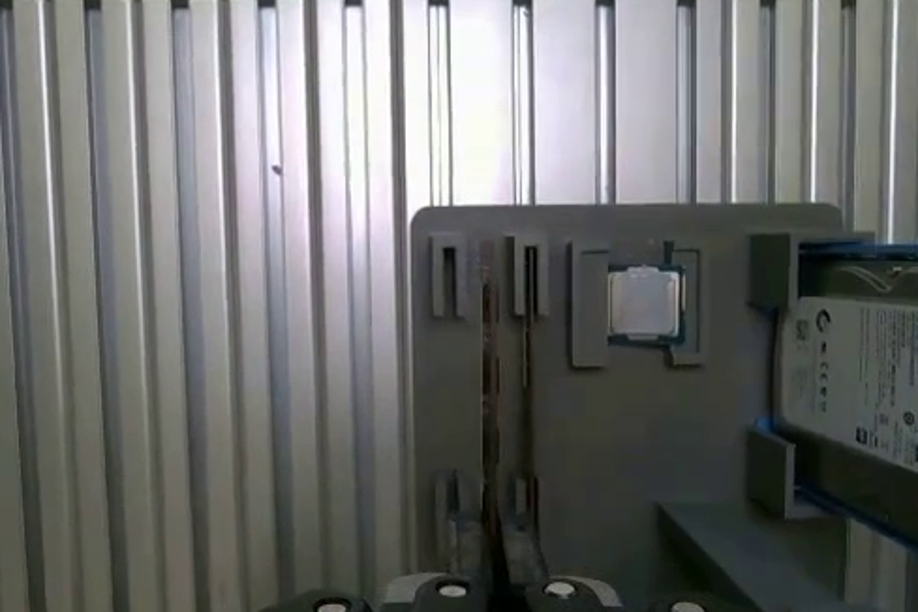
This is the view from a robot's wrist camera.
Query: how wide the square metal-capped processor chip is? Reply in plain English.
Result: Around 32 mm across.
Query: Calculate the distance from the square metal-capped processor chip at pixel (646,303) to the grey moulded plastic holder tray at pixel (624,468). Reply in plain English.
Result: Somewhere around 80 mm.
